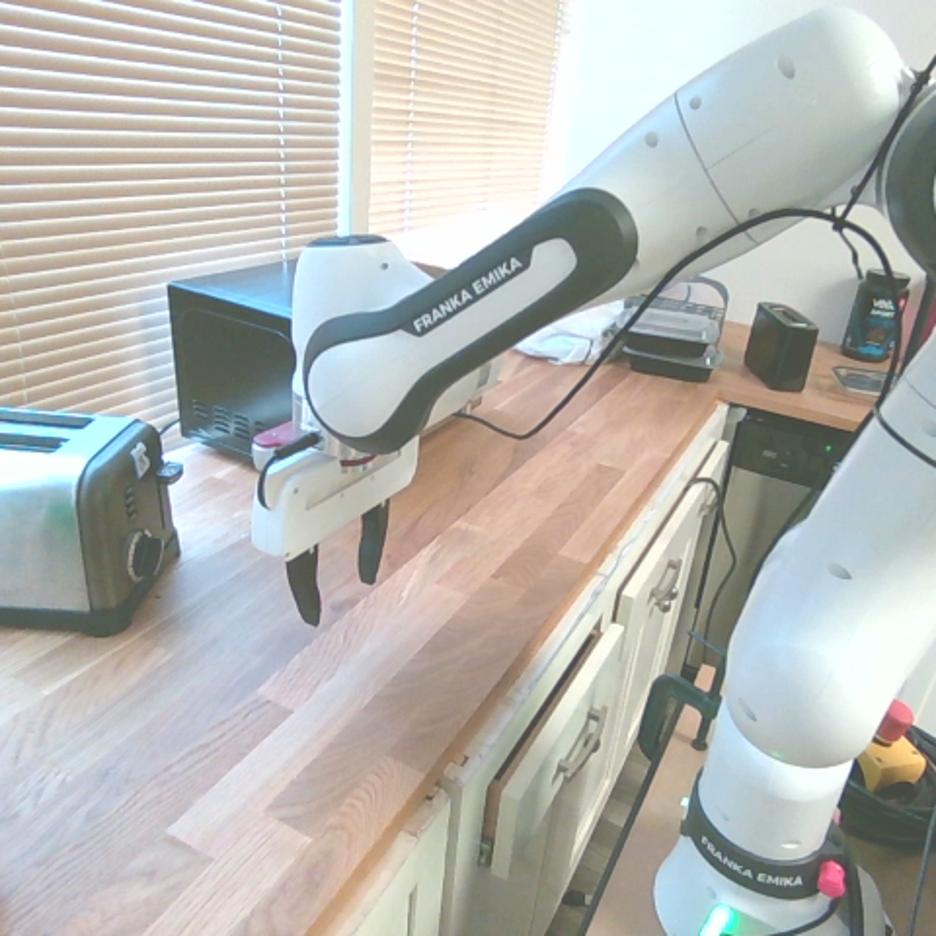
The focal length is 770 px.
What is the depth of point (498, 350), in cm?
49.0
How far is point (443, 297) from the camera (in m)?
0.485
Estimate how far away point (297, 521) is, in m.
0.639
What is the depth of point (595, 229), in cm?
45.2
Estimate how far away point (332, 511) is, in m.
0.680
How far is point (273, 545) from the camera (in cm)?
63.2
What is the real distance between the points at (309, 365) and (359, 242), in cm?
12.8
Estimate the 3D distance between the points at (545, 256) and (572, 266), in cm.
1.8
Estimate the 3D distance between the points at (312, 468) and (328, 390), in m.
0.138
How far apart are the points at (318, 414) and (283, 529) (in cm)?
13.8
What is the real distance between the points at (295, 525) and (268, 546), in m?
0.028
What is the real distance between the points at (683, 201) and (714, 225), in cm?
2.5
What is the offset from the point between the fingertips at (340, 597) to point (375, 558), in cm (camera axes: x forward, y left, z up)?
1.8, -3.1, 3.7
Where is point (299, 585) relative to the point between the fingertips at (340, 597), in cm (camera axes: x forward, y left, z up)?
-6.2, 2.3, 2.1
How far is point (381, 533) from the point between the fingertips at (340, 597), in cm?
7.5
